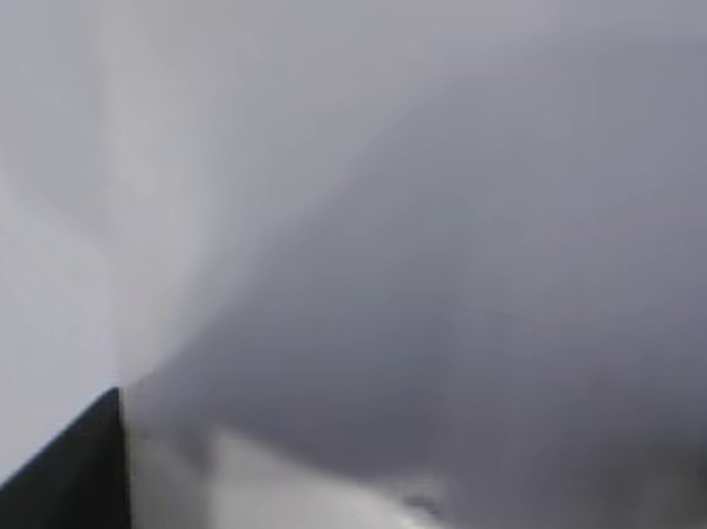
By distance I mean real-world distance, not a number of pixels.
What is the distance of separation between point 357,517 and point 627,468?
28 millimetres

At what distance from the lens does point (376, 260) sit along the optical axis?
101 mm

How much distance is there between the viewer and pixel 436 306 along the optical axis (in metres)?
0.10

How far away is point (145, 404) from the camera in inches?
4.29

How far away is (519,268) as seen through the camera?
10.1 centimetres

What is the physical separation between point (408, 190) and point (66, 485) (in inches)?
1.60

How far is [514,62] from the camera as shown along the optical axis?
0.313 feet

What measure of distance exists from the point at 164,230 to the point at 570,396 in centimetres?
4.3

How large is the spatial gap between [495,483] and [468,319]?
0.060ft

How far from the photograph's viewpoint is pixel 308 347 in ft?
0.34

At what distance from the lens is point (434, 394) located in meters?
0.10

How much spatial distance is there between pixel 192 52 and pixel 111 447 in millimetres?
38

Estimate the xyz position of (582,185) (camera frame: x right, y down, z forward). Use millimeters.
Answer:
(22, -8, 98)

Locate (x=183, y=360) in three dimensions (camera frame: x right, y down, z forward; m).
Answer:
(-0.017, 0.009, 0.106)

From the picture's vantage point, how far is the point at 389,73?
0.316ft

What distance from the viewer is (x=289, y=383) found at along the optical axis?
10.6 cm

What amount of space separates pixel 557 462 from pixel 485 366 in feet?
0.04

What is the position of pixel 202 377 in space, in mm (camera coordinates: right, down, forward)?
(-15, 11, 106)
